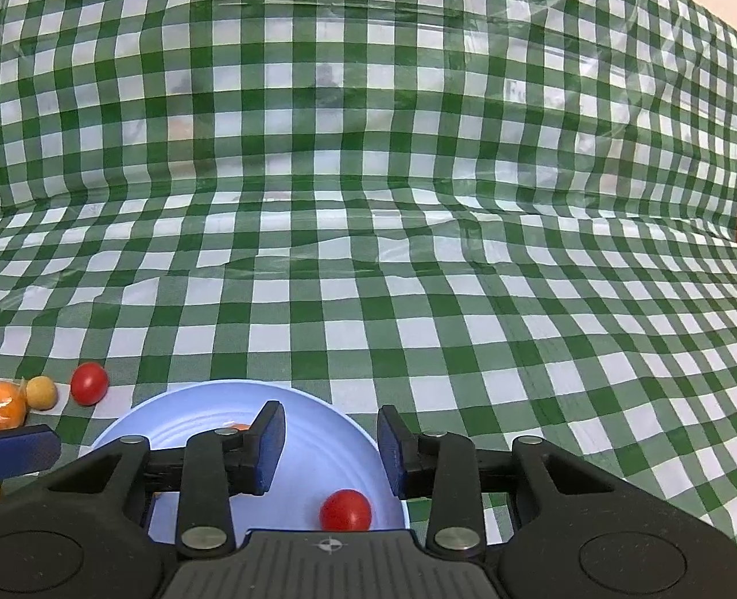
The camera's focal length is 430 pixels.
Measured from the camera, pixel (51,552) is 39 mm away.
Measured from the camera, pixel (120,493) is 61 mm away.
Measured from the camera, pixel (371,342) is 350 mm away.
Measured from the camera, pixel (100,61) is 388 mm away.
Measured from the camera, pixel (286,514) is 229 mm away.
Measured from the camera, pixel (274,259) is 418 mm away.
